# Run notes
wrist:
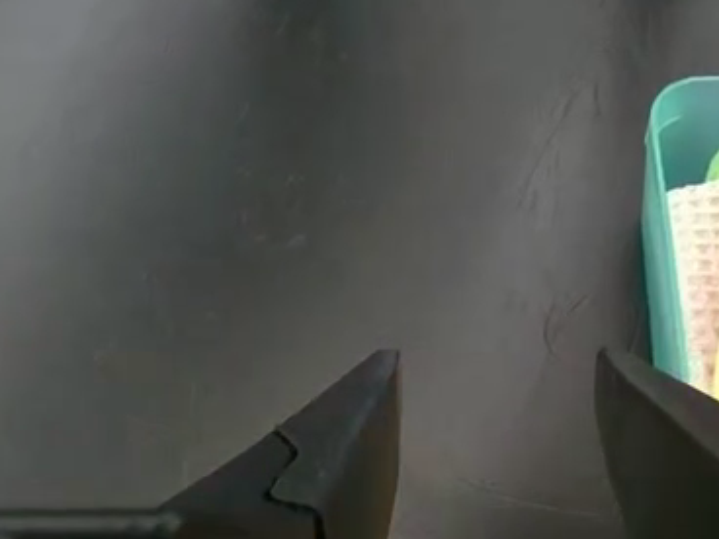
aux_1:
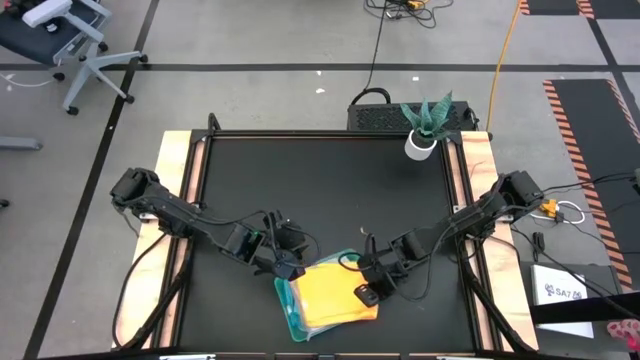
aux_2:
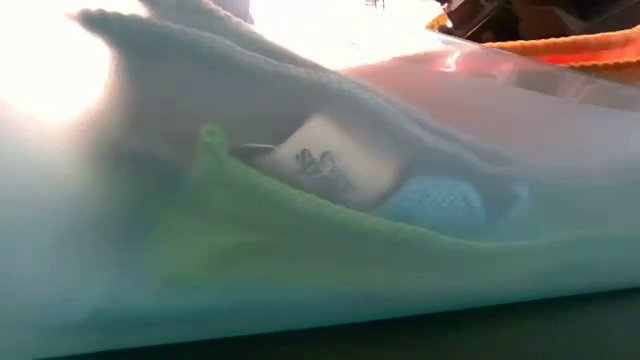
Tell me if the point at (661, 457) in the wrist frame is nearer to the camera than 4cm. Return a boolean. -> false
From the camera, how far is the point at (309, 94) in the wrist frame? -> I'd estimate 34.1cm.
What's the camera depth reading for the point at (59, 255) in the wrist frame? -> Estimated at 33.2cm.
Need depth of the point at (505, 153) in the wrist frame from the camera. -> The camera is 30.0cm from the point at (505, 153) in the wrist frame.
